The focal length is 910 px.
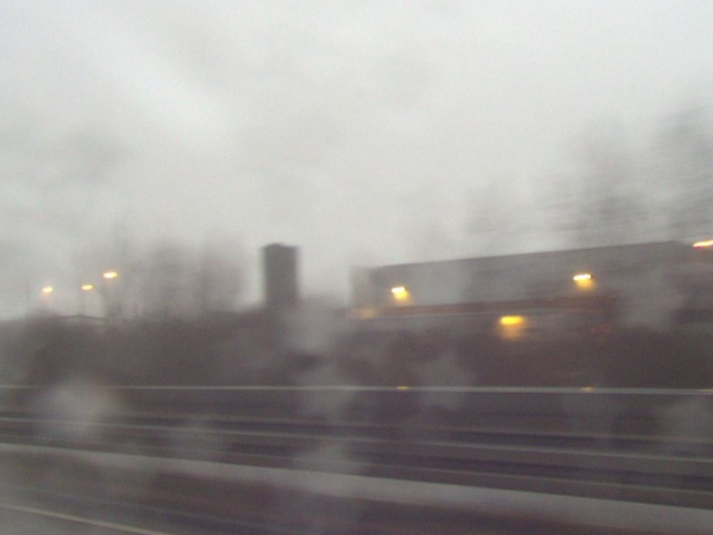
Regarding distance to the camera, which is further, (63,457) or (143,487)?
(63,457)

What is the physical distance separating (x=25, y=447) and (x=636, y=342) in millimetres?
14334

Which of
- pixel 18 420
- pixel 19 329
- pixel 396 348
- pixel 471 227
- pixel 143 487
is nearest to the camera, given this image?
pixel 143 487

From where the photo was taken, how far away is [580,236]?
27.5 meters

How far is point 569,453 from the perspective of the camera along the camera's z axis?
20.6ft

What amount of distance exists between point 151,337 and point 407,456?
27.8m

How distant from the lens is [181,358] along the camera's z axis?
32.5m

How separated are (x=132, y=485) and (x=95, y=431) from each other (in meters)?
0.76

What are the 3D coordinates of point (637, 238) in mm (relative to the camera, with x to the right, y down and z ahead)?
(7876, -765, 25407)

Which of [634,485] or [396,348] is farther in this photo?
[396,348]

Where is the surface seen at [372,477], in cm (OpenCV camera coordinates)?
(14, 174, 762)

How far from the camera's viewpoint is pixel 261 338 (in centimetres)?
2993

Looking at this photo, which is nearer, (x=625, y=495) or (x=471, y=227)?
(x=625, y=495)

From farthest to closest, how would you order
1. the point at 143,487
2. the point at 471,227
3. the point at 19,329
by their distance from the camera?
1. the point at 19,329
2. the point at 471,227
3. the point at 143,487

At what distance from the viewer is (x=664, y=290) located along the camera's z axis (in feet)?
71.0

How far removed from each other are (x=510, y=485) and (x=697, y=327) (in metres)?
14.8

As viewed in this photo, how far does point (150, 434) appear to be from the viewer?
9651mm

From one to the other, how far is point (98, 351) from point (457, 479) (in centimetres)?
3510

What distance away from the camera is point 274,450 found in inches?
327

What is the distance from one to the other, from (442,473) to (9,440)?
7.07 meters

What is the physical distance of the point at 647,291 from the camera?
71.9ft

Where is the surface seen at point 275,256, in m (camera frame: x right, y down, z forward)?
(-6.18, -0.76, 69.89)

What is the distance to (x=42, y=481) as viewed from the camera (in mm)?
10873
